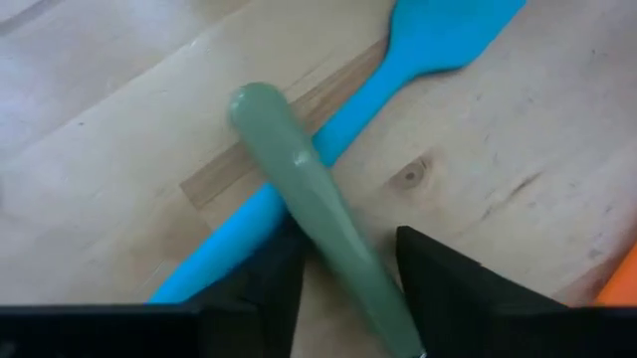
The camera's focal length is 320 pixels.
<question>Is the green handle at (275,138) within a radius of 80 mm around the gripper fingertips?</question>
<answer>Yep</answer>
